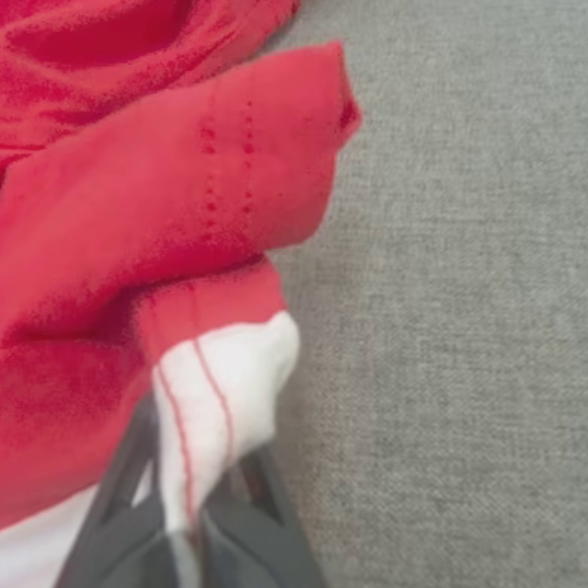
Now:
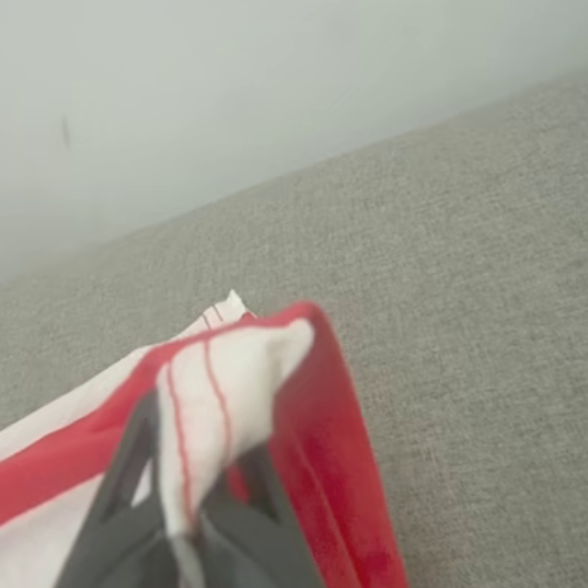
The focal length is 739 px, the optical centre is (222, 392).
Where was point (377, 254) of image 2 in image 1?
out of view
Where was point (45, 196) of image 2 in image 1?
out of view
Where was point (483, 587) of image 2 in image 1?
out of view
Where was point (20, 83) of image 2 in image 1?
out of view
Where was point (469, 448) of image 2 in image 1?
out of view
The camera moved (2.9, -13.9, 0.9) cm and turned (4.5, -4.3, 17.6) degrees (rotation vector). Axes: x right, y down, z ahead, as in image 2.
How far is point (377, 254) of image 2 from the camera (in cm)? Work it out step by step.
In image 1: out of view, so can't triangulate
Depth ≈ 27.3 cm
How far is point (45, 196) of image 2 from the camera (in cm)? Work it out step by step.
In image 1: out of view, so can't triangulate
Depth ≈ 51.8 cm
